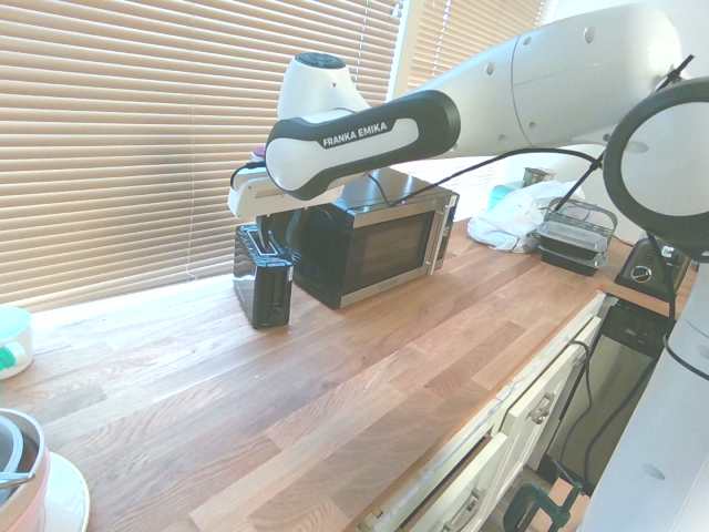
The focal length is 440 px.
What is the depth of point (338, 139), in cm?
47.3
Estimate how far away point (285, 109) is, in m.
0.605
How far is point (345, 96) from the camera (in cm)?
57.2
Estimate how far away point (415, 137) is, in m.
0.428
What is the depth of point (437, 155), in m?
0.441
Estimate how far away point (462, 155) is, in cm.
44.6
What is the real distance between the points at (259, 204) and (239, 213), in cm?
3.4
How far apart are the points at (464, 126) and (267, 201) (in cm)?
37.5
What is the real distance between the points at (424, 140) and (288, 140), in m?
0.168
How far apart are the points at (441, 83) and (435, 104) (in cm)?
2.5
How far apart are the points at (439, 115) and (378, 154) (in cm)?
7.5
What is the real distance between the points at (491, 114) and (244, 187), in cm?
38.2
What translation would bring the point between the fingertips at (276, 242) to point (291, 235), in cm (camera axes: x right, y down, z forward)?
2.8, -1.3, 0.5
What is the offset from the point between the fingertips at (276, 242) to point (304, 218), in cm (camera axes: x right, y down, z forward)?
5.4, -4.0, -2.4
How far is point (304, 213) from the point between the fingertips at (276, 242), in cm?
8.2
